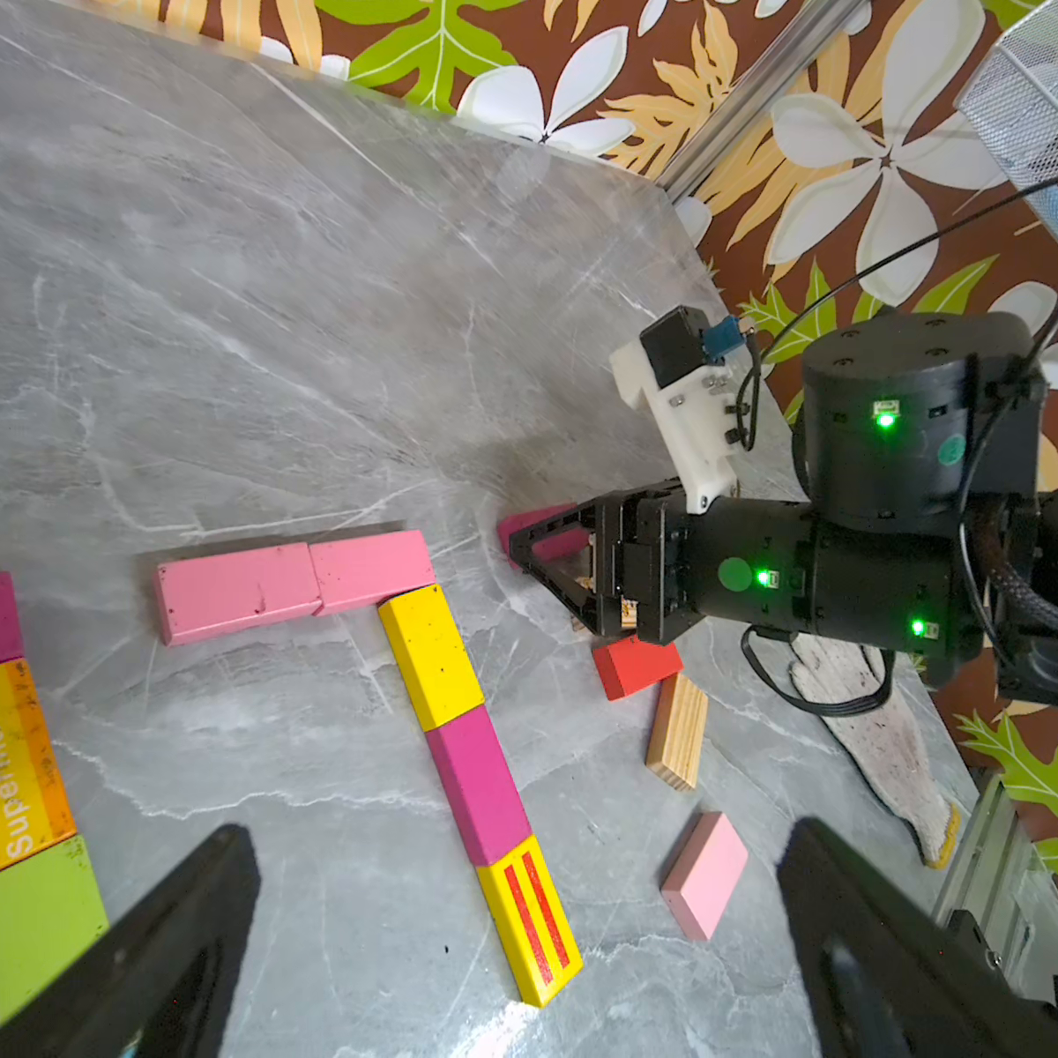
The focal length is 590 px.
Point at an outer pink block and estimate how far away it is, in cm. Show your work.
Pixel: (700, 883)
Edge pixels: (680, 924), (730, 823)
Apparent span = sqrt((730 - 680)**2 + (924 - 823)**2) = 113 px
Physical span ~ 6.2 cm
Distance = focal length * physical span / apparent span = 590 * 6.2 / 113 = 32.4 cm
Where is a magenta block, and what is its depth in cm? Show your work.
Pixel: (465, 747)
Edge pixels: (448, 800), (510, 776)
Apparent span = sqrt((510 - 448)**2 + (800 - 776)**2) = 66 px
Physical span ~ 3.1 cm
Distance = focal length * physical span / apparent span = 590 * 3.1 / 66 = 27.7 cm
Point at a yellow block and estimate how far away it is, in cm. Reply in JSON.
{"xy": [1, 795], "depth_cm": 18.2}
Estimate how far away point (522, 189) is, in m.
0.531
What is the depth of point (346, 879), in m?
0.241
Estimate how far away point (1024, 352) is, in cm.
18.8
